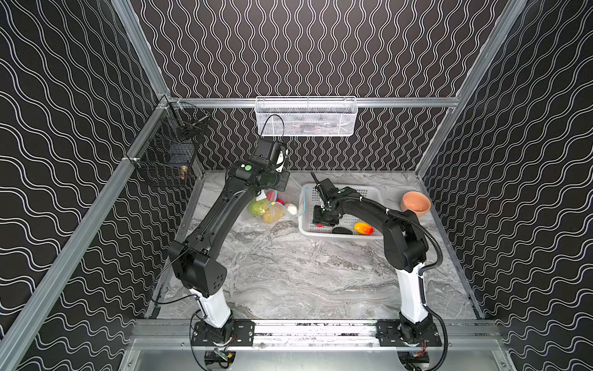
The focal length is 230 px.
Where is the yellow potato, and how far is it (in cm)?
(274, 210), 78.6 cm
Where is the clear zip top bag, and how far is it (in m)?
(280, 204), 0.816 m
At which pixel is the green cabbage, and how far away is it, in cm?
(256, 208), 99.6 cm
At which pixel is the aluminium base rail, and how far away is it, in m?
(472, 334), 0.772 m
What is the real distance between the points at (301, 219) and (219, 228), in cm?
48.0
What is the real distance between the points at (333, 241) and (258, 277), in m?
0.34
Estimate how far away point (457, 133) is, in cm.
99.1
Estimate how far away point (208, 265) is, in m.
0.44
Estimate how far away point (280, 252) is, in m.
0.94
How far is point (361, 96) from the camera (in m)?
0.96
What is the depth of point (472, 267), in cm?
88.8
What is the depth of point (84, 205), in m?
0.59
